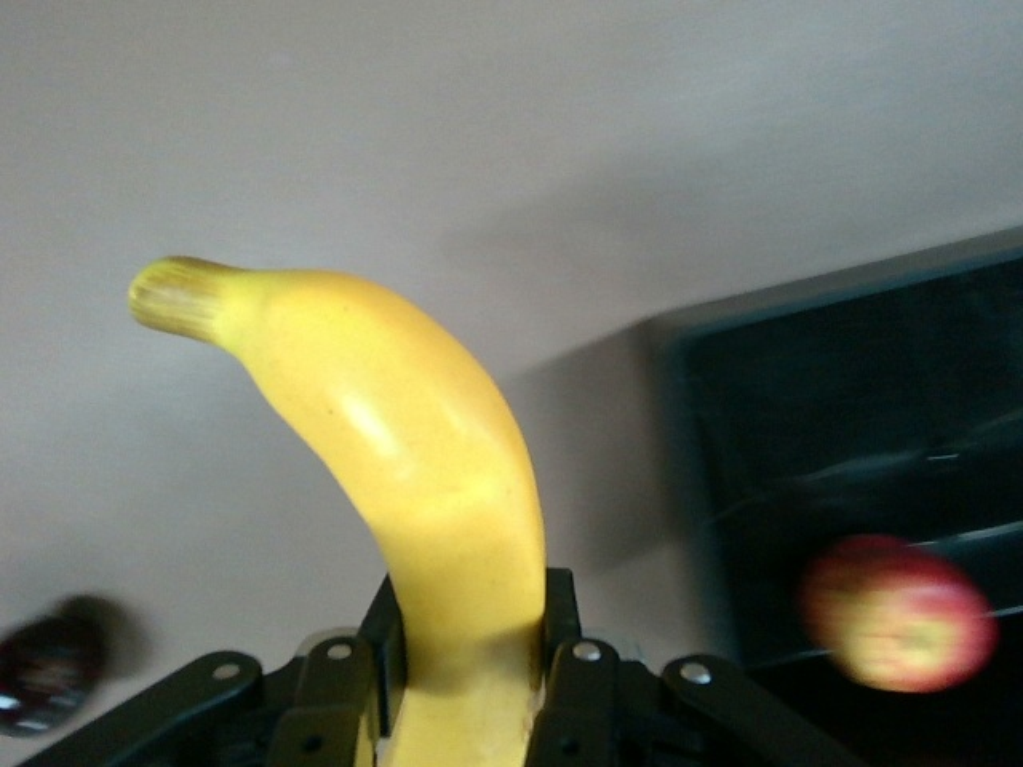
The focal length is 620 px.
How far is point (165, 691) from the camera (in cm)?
10.3
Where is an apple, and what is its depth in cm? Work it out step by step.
Pixel: (903, 622)
Edges: (841, 669), (948, 562)
Size in pixels = √((948 - 841)² + (669 - 562)²) = 151 px
True size ≈ 7.4 cm
Distance from the camera = focal length · true size / size in pixels = 620 · 7.4 / 151 = 30.4 cm
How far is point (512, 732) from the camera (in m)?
0.134
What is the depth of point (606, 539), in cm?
35.1
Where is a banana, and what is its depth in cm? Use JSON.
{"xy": [406, 419], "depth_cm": 12.0}
